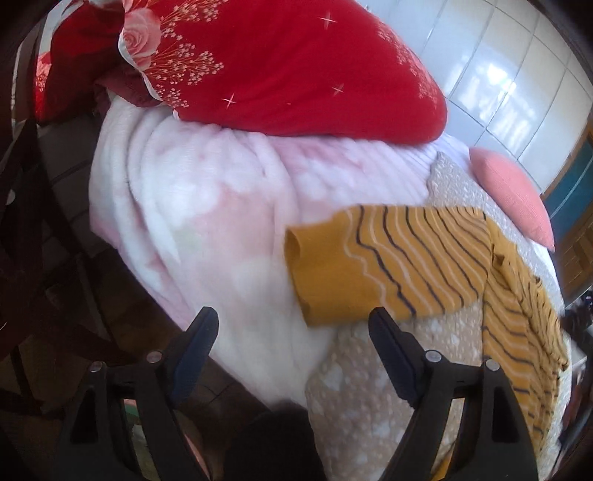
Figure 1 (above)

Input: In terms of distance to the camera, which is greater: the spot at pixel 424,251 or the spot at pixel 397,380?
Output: spot at pixel 424,251
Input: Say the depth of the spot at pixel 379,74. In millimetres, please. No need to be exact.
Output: 236
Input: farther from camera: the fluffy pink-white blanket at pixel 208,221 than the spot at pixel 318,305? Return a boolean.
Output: True
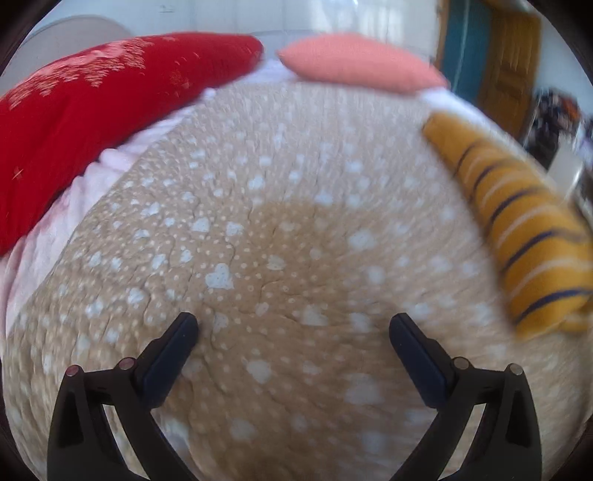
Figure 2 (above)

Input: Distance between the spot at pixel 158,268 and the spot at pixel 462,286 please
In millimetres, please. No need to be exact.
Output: 212
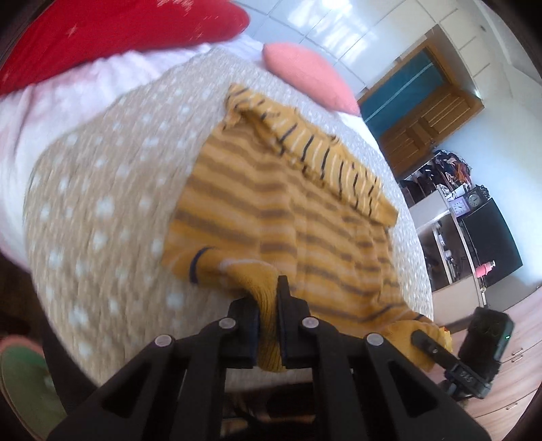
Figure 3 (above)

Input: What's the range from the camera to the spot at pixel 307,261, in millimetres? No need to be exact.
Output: 226
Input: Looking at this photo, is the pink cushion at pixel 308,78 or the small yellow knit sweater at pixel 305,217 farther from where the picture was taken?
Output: pink cushion
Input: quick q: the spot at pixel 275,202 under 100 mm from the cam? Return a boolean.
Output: False
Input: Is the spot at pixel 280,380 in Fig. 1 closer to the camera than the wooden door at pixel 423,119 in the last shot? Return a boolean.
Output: True
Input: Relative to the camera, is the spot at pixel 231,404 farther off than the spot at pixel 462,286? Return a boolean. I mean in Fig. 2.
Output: False
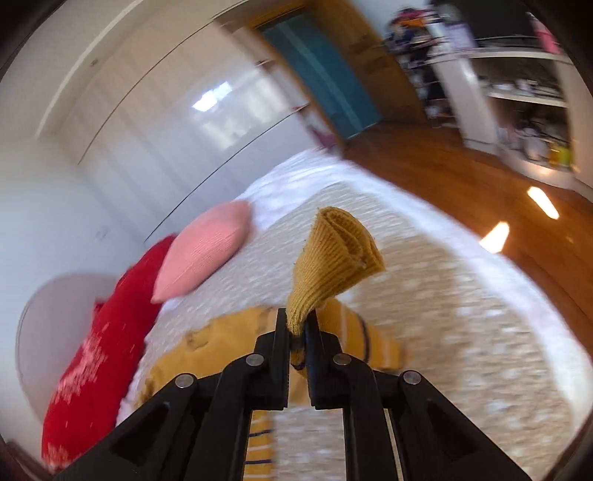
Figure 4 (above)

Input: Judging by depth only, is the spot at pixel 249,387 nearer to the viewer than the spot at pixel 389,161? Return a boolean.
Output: True
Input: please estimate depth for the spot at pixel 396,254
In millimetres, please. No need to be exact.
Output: 340
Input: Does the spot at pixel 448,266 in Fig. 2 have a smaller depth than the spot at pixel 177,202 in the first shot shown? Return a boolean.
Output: True
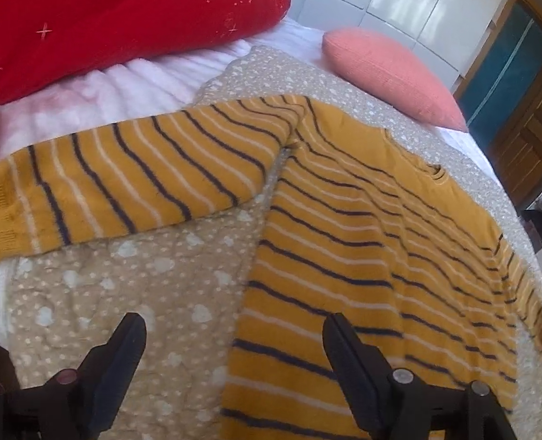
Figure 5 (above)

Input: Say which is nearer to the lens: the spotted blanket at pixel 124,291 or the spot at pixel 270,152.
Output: spotted blanket at pixel 124,291
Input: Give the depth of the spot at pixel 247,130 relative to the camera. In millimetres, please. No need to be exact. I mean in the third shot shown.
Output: 292
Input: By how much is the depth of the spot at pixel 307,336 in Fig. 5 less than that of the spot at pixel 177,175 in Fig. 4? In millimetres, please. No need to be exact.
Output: 2034
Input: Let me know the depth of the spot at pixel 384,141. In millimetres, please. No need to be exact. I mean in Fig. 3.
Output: 3106
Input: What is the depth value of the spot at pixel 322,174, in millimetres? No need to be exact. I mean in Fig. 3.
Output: 330
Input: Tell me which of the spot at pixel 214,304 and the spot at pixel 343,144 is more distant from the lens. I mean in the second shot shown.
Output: spot at pixel 343,144
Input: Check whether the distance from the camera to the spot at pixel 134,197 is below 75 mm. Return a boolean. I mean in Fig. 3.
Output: False
